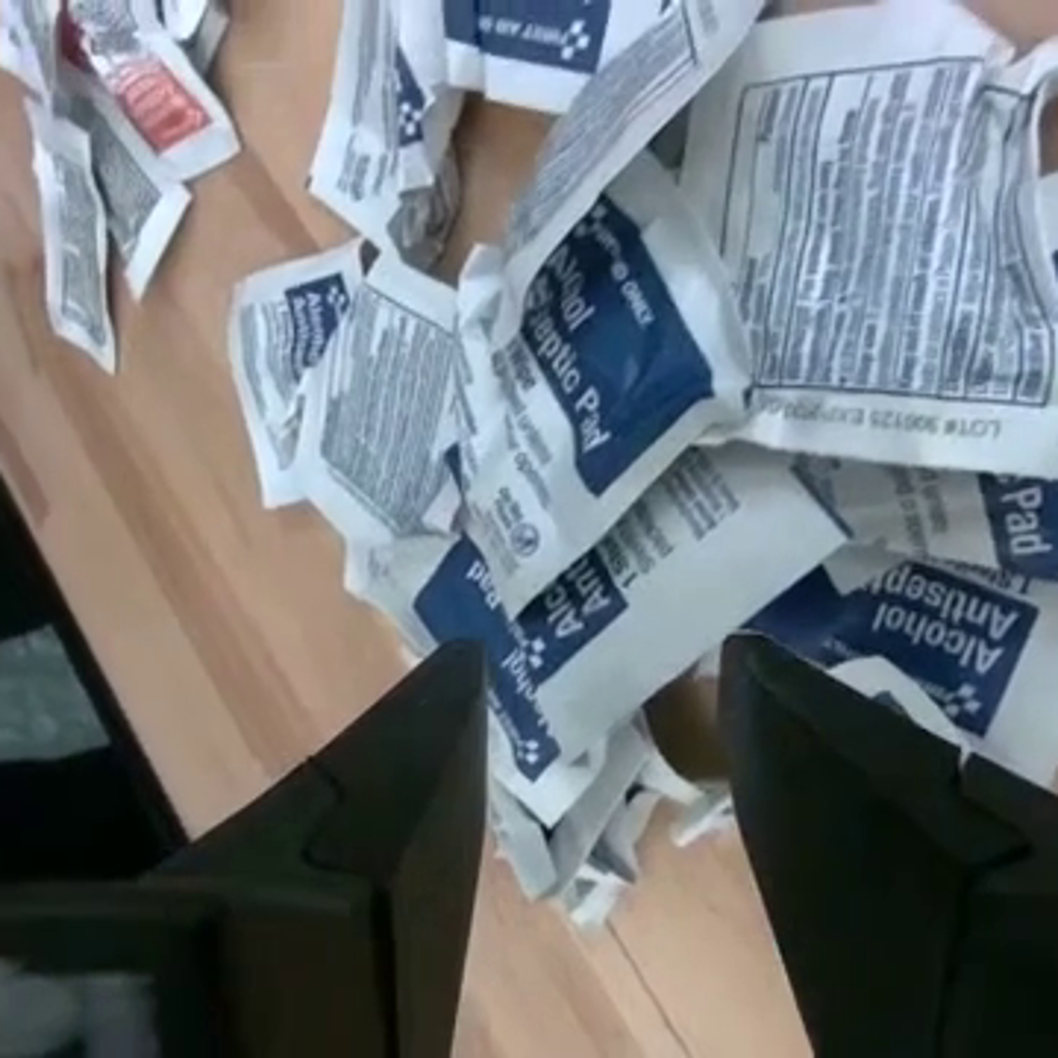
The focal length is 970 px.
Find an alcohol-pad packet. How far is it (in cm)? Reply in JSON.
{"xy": [862, 166], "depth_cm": 9.4}
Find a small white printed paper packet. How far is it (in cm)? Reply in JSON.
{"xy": [63, 151], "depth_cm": 22.7}
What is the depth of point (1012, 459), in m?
0.089
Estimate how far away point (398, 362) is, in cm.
15.5
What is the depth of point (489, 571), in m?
0.136
